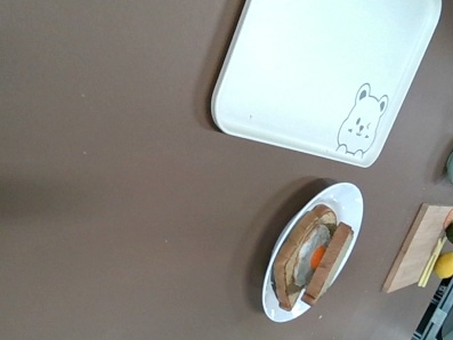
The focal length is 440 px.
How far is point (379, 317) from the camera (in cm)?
117.6
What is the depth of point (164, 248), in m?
0.438
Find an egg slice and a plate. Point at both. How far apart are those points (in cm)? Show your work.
Egg slice: pixel (309, 255), depth ≈ 59.9 cm
Plate: pixel (342, 197), depth ≈ 63.8 cm
Difference across the image ≈ 9.3 cm
Depth difference = 63.8 - 59.9 = 3.9 cm
Total distance = √(difference across the image² + depth difference²) = √(9.3² + 3.9²) = 10.1 cm
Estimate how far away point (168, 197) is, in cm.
41.4
